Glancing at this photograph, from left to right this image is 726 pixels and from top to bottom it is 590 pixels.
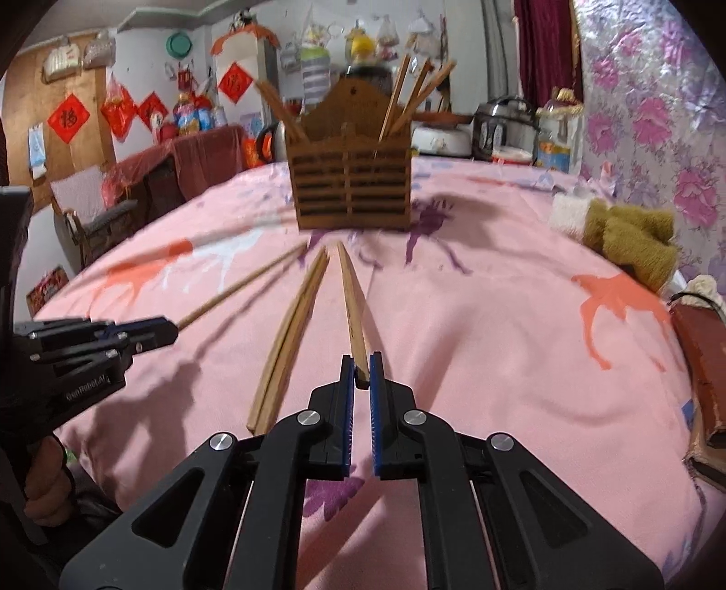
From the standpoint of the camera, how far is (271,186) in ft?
1.879

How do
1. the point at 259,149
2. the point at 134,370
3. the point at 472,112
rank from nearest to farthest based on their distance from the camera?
the point at 134,370 → the point at 259,149 → the point at 472,112

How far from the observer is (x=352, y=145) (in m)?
0.277

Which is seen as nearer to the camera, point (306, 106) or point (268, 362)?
point (268, 362)

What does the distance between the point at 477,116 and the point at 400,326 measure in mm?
969

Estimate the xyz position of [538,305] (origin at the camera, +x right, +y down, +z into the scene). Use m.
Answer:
(0.143, 0.009, 0.196)

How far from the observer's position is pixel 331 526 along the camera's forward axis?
8.9 cm

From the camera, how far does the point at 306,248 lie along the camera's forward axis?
0.305 metres

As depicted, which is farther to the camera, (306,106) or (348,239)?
(306,106)

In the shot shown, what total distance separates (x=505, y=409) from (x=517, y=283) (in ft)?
0.428

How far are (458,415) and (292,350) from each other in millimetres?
113

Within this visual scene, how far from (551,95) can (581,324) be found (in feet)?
3.256

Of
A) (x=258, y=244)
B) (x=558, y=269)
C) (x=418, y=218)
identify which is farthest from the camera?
(x=418, y=218)

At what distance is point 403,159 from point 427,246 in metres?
0.100

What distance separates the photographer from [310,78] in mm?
1723

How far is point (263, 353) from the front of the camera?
18.2cm

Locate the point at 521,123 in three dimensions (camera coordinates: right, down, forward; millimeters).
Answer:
(538, -576, 707)

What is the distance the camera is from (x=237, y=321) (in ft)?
0.697

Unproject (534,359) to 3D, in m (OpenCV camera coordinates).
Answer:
(0.112, 0.043, 0.156)

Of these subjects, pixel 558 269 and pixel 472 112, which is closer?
pixel 558 269

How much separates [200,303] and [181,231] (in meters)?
0.260

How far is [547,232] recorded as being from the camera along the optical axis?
0.288 meters

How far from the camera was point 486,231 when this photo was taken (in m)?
0.309
